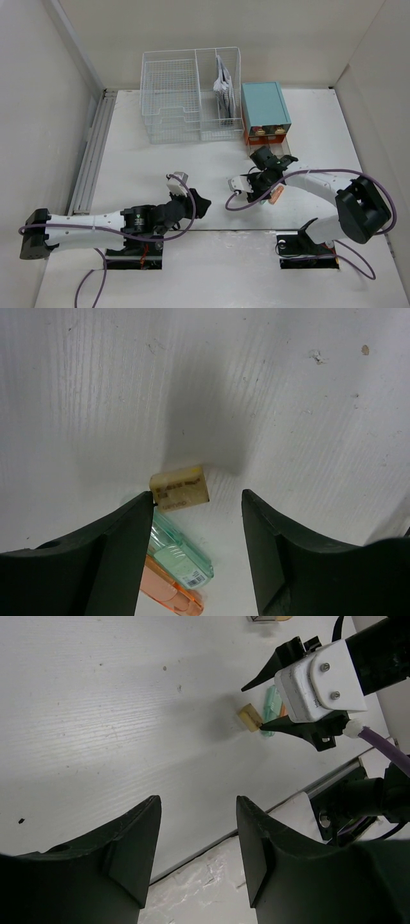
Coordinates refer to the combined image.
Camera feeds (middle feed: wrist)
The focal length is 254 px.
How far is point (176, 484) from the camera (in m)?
0.149
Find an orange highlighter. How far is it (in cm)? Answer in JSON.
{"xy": [168, 590], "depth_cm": 18.7}
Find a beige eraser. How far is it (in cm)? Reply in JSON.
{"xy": [180, 487], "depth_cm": 15.0}
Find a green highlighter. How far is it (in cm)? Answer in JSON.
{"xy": [181, 554], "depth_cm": 17.4}
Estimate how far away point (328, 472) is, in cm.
16.9
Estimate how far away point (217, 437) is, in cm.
15.1
